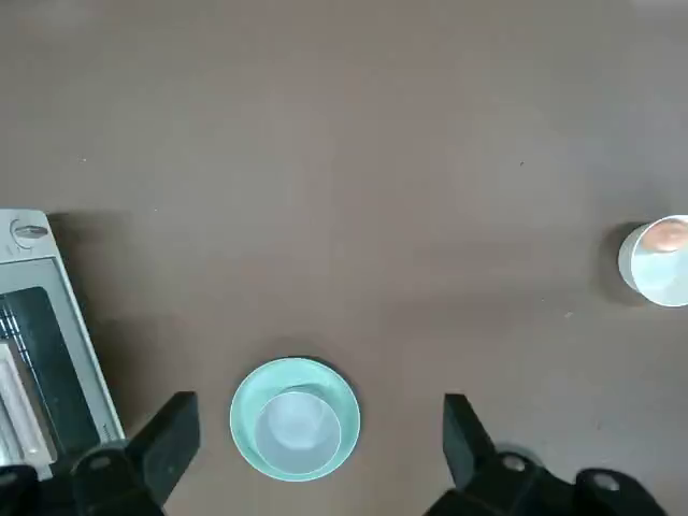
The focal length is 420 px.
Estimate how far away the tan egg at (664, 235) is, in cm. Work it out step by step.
Real span ~ 4.4 cm
Endpoints: (664, 220), (664, 252)
Apparent span = 252 - 220 = 32 px
Depth = focal length * real span / apparent span = 420 * 4.4 / 32 = 57.8 cm
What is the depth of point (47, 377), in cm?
49.7
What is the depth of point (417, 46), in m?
0.557
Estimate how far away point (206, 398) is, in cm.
61.0
